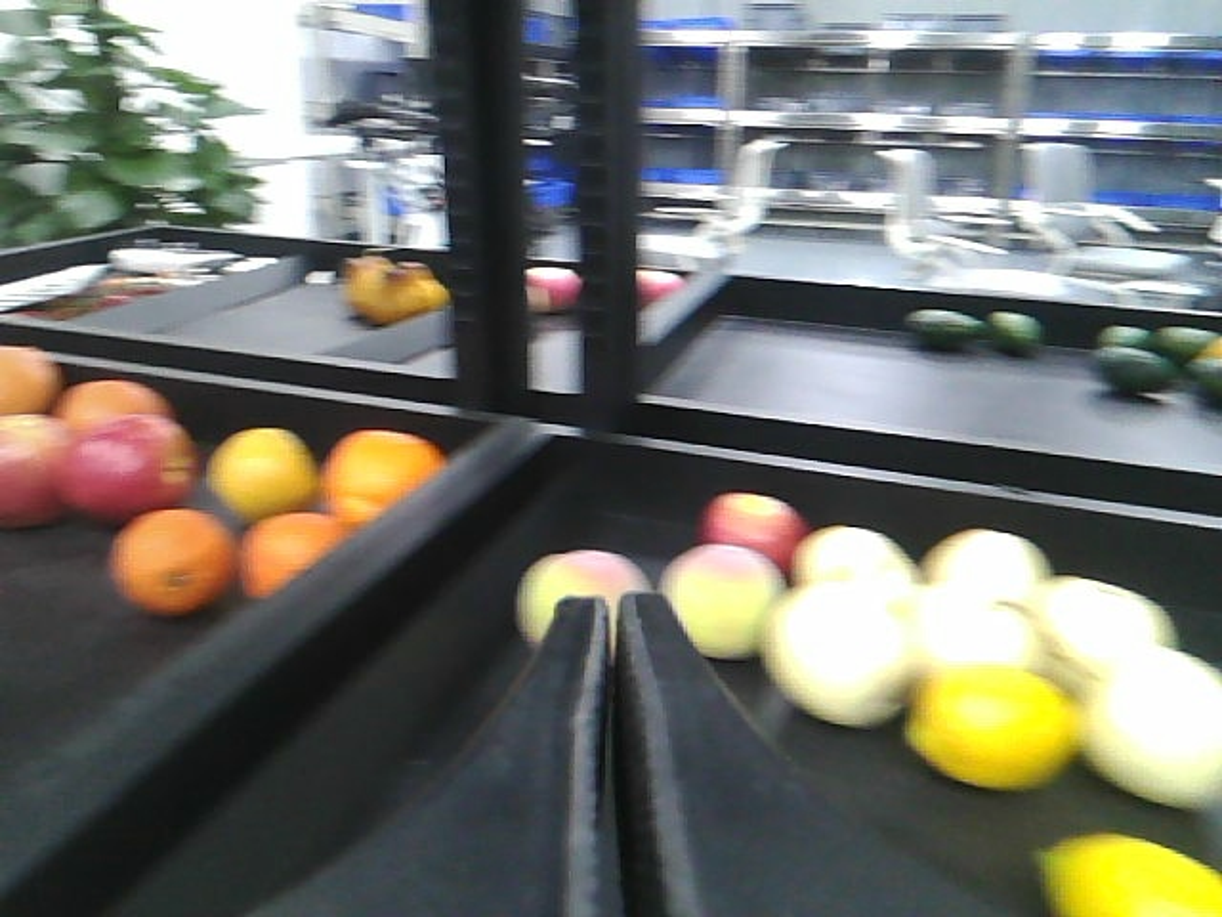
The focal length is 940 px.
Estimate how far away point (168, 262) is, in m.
1.693
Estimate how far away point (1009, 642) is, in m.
0.571
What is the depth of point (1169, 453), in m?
1.024
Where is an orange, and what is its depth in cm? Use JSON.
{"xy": [172, 554], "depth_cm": 64.8}
